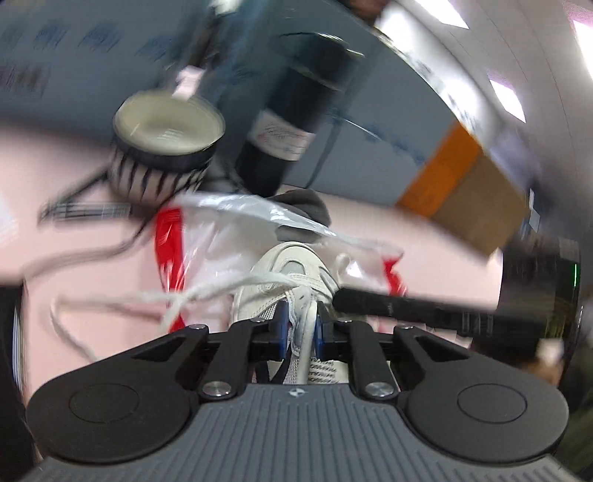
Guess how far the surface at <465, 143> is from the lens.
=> 61.7 centimeters
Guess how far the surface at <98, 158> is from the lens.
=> 26.5 centimeters
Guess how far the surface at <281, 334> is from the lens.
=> 10.0 centimeters
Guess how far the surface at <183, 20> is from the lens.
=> 21.8 centimeters
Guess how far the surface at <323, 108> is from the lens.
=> 28.0 centimeters
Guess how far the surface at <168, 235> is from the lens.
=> 22.6 centimeters
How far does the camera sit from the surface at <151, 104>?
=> 25.2 centimeters
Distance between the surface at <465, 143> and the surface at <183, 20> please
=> 70.7 centimeters
